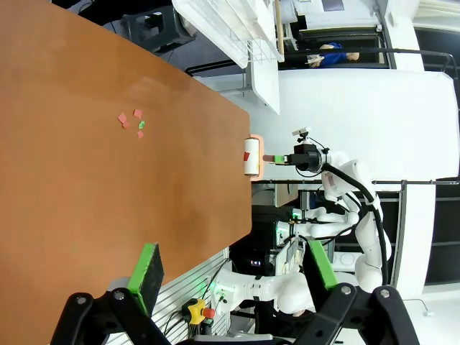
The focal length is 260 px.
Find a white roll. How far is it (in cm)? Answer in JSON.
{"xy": [251, 144], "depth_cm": 72.7}
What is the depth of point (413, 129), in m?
1.744
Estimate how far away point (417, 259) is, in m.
2.599
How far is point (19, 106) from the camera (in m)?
0.285
